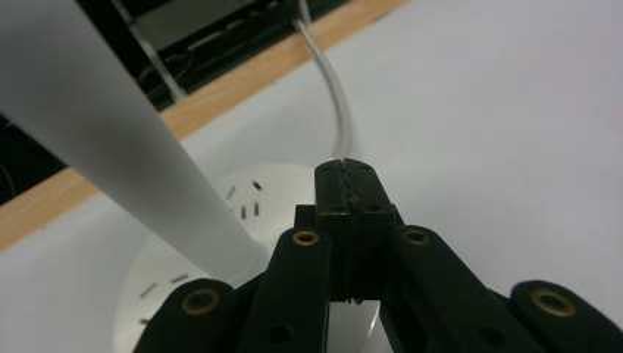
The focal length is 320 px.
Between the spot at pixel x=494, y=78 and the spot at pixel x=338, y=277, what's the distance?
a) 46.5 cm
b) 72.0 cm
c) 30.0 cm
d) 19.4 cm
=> d)
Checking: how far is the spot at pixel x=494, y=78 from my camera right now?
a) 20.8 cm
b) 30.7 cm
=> a)
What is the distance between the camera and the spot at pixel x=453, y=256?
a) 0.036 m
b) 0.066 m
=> b)
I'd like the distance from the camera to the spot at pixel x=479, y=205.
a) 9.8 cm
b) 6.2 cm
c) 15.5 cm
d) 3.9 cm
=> c)
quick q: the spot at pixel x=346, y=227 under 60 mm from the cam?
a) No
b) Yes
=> a)
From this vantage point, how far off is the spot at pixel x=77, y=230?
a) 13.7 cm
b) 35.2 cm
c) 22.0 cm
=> c)
